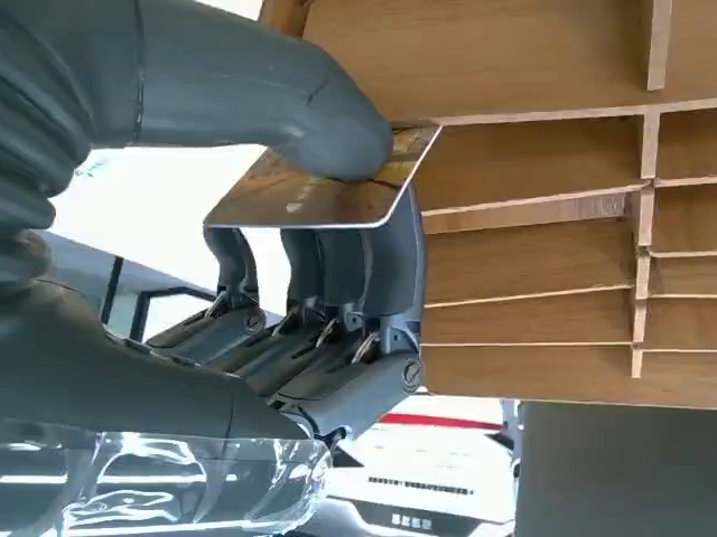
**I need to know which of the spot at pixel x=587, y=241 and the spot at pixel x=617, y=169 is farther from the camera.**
the spot at pixel x=587, y=241

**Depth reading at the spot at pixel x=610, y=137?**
5.6 inches

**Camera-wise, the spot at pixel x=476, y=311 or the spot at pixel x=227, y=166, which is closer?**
the spot at pixel x=476, y=311

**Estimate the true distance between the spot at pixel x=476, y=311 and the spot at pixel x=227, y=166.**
7.8 inches

